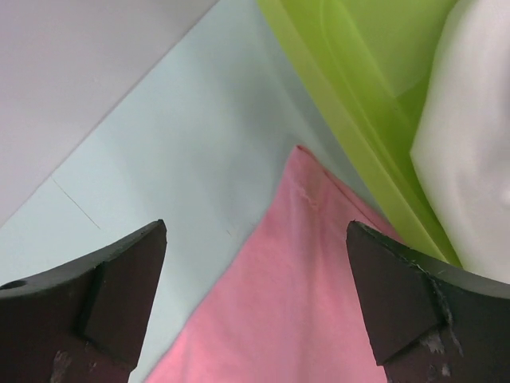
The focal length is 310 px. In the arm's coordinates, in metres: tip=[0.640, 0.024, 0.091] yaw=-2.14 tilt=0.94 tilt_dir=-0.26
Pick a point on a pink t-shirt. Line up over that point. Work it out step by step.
Pink t-shirt: at (280, 319)
Where the gripper would land: (292, 218)
Gap right in the image: about -0.010 m
Gap up in the image: about -0.069 m
Image right, in the arm's axes = (cos(yaw), sin(yaw)) = (cos(-2.14), sin(-2.14)) = (-0.539, -0.842)
Image up, in the arm's axes = (-sin(yaw), cos(yaw)) = (0.842, -0.539)
Move = gap right * image right + gap up * image up = -0.010 * (-0.539, -0.842) + (-0.069) * (0.842, -0.539) = (-0.053, 0.046) m
Goal = tip + move = (0.640, 0.024) + (-0.053, 0.046) = (0.587, 0.070) m
Distance to move = sqrt((-0.053)^2 + 0.046^2) = 0.070 m
Lined up before moving (within 0.02 m)? 0.070 >= 0.02, so no
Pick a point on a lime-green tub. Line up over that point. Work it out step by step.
Lime-green tub: at (360, 55)
Where the gripper would land: (292, 218)
Gap right in the image: about 0.046 m
Gap up in the image: about 0.090 m
Image right, in the arm's axes = (cos(yaw), sin(yaw)) = (cos(-2.14), sin(-2.14)) = (-0.539, -0.842)
Image up, in the arm's axes = (-sin(yaw), cos(yaw)) = (0.842, -0.539)
Move = gap right * image right + gap up * image up = 0.046 * (-0.539, -0.842) + 0.090 * (0.842, -0.539) = (0.051, -0.087) m
Goal = tip + move = (0.640, 0.024) + (0.051, -0.087) = (0.691, -0.063) m
Distance to move = sqrt(0.051^2 + (-0.087)^2) = 0.101 m
Lined up before moving (within 0.02 m)? 0.101 >= 0.02, so no
